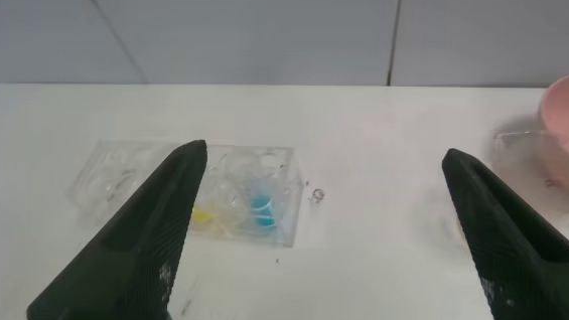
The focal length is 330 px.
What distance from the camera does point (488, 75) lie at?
428 mm

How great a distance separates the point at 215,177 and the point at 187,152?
307mm

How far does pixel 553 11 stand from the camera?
35.1cm

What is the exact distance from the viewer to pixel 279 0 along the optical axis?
401mm

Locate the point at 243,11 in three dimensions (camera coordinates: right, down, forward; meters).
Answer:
(-0.052, -0.189, 0.423)

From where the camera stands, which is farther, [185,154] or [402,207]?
[402,207]

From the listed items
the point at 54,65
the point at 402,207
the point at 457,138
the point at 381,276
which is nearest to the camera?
the point at 381,276

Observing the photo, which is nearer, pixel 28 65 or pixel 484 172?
pixel 484 172

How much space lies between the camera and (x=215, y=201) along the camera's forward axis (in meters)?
0.355

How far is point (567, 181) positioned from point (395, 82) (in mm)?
237

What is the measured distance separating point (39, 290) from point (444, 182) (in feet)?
1.570

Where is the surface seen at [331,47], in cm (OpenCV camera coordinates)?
(6.4, -15.0, 44.0)

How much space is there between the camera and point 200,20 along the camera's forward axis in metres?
0.445

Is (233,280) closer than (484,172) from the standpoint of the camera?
No

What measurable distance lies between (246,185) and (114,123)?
293 millimetres

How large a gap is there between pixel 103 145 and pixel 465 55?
1.720 feet

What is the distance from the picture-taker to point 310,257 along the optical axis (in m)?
0.344

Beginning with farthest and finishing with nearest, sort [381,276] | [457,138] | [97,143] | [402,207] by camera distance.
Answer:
[97,143] > [457,138] > [402,207] > [381,276]

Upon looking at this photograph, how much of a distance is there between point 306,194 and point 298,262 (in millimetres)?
82

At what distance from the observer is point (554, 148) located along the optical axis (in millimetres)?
304

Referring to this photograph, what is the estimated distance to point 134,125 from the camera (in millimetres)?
518

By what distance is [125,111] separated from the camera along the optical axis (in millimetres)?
541

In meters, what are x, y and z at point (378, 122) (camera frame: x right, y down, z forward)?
(0.126, -0.050, 0.436)
